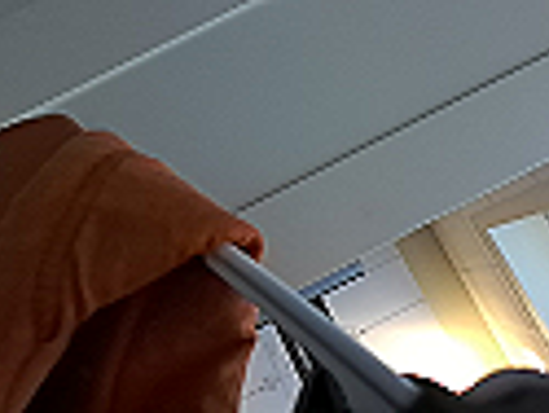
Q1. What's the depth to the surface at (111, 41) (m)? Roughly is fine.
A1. It's about 0.37 metres away.

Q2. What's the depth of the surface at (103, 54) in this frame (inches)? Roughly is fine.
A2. 14 inches.

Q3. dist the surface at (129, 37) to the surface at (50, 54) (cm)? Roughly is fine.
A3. Approximately 7 centimetres.

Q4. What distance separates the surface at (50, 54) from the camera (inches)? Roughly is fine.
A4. Around 14 inches.

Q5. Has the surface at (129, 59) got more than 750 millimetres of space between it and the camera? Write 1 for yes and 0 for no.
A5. 0

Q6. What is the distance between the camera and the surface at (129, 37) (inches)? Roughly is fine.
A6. It's roughly 14 inches from the lens.

